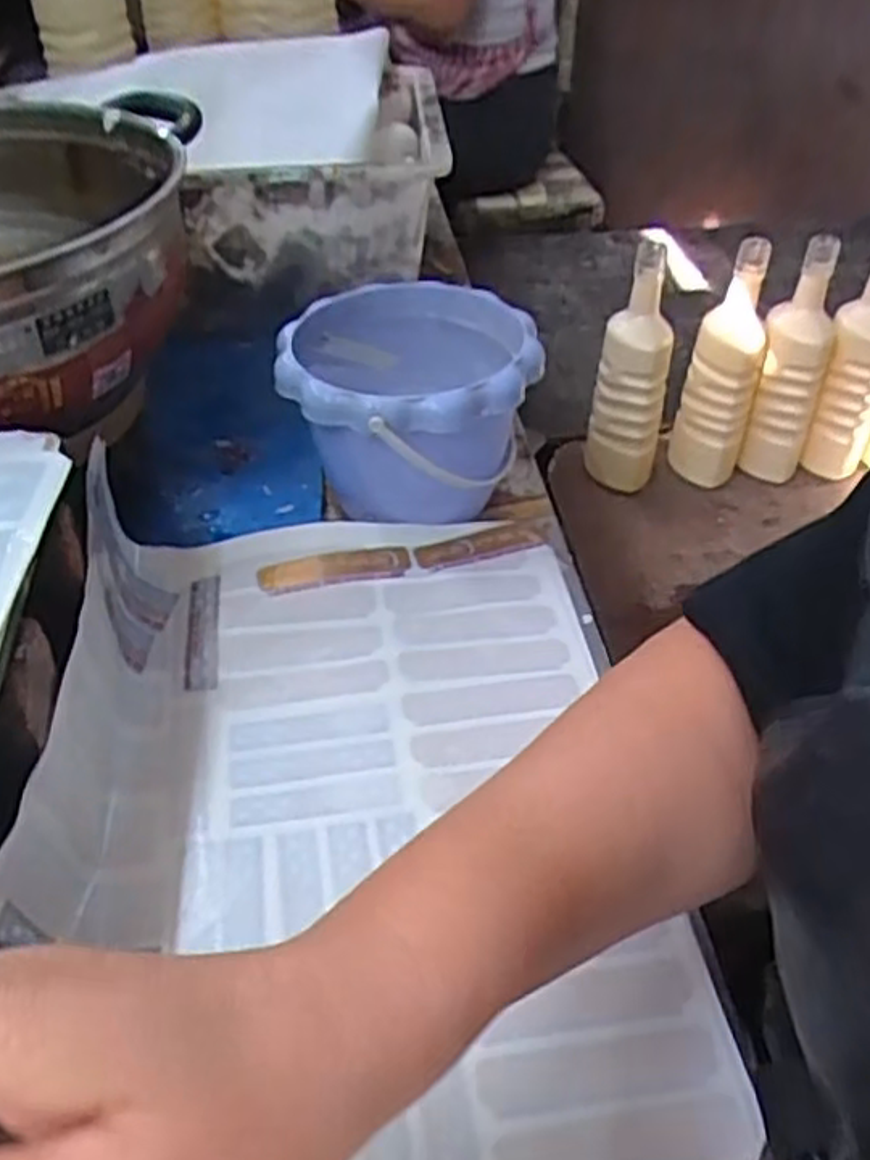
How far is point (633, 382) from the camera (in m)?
0.992
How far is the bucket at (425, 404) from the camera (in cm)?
60.3
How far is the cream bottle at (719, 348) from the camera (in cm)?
109.1
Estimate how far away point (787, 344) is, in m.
1.056
